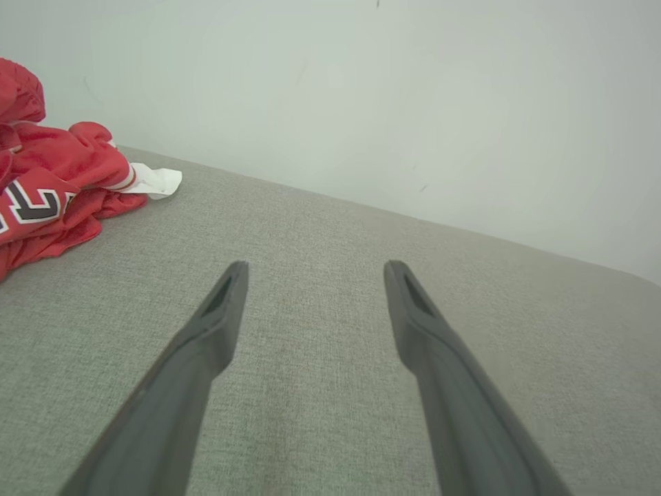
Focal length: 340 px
i need the depth for the surface at (222, 190)
Measure in millimeters. Format: JSON
Answer: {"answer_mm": 377}
What's the distance to the surface at (601, 319) from the camera position? Measure in millimeters. Format: JSON
Answer: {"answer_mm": 382}
What's the range from the camera to the surface at (518, 444)? Measure in millimeters. Format: JSON
Answer: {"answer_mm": 56}
i need the depth for the surface at (405, 471)
Measure in millimeters. Format: JSON
Answer: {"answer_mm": 180}
Measure the surface at (405, 471) to the surface at (601, 319), straight line. Measure in millimeters. Format: JSON
Answer: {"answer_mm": 335}
What's the length of the vector from the surface at (372, 150) to the surface at (242, 129)? Measure in millimeters. Format: JSON
Answer: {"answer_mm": 227}
Please tell me the depth of the surface at (372, 150) as seen from the camera. Measure in millimeters. Format: JSON
Answer: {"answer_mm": 602}
dist the surface at (222, 190) to the surface at (531, 167)? Measure in millimeters. Format: JSON
Answer: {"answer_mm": 563}
